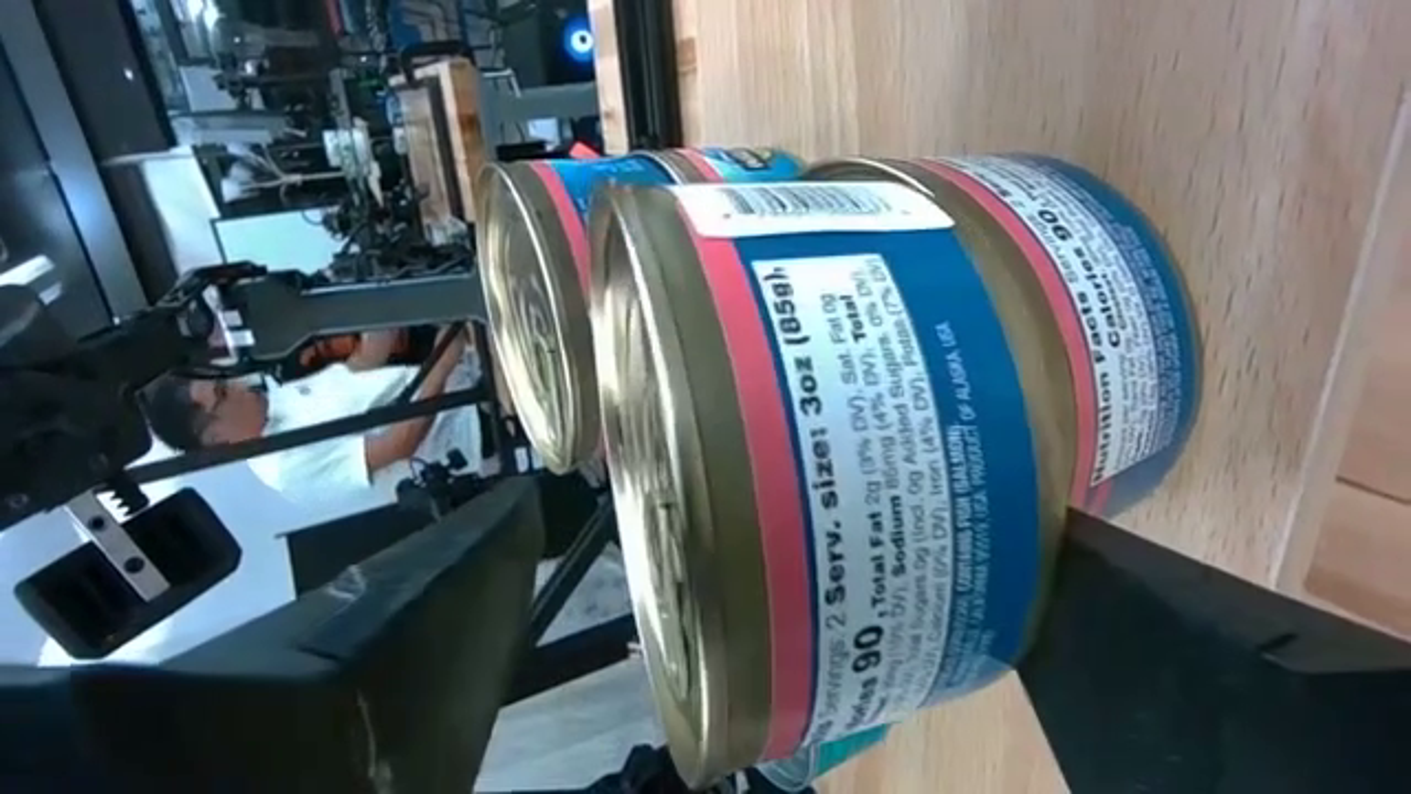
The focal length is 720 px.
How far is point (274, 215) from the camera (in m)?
3.77
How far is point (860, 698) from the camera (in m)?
0.08
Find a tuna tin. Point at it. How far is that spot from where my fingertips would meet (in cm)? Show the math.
Where the fingertips would meet: pixel (769, 515), depth ≈ 10.9 cm
Tuna tin: pixel (834, 387), depth ≈ 7.8 cm
Forward = object depth - fingertip depth = 7.8 - 10.9 = -3.1 cm
Right of the fingertips ≈ 0.4 cm
Down from the fingertips ≈ -1.9 cm
Total distance = √(forward² + right² + down²) = √((-3.1)² + 0.4² + (-1.9)²) = 3.7 cm
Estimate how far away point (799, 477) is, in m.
0.07
